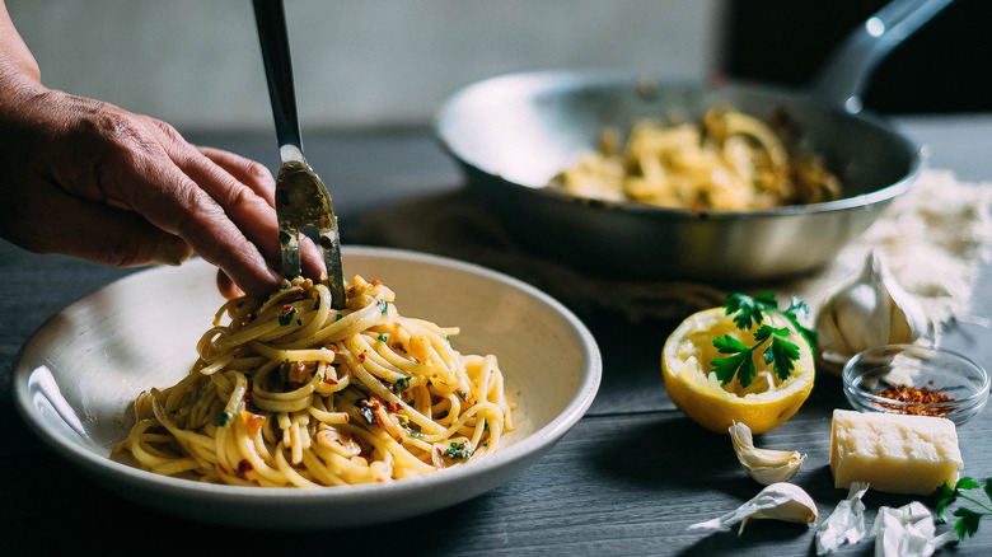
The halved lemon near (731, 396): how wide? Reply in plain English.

Width-wise, the halved lemon near (731, 396) comes in at 6.5 cm.

